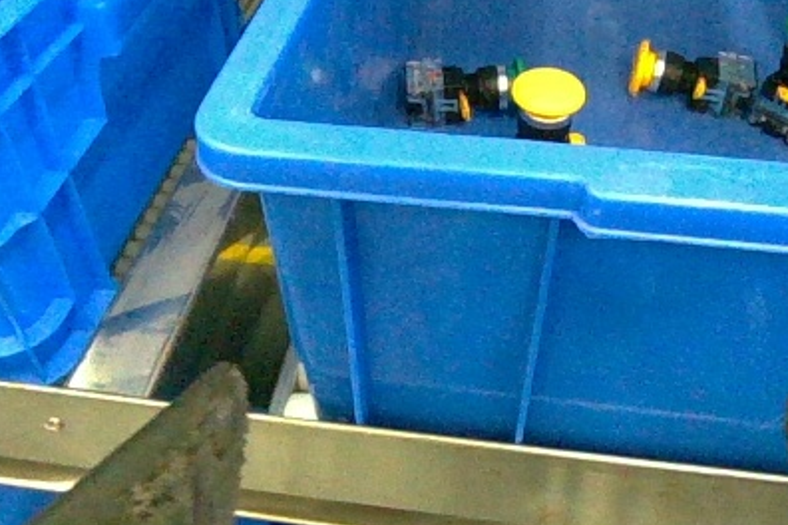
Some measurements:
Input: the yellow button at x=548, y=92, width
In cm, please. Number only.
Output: 4
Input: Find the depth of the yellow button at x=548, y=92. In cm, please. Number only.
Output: 43
